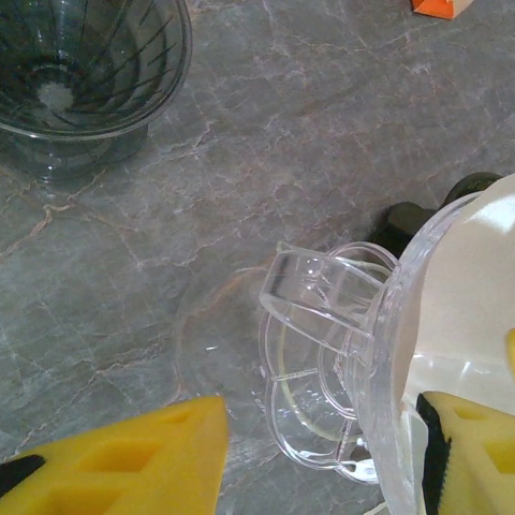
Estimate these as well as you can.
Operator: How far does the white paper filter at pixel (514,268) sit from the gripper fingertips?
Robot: ~82 millimeters
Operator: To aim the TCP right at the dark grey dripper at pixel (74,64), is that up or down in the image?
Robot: up
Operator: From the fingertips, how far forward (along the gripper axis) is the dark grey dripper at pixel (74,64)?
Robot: ~173 millimeters
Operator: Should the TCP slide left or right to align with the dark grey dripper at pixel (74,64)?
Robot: left
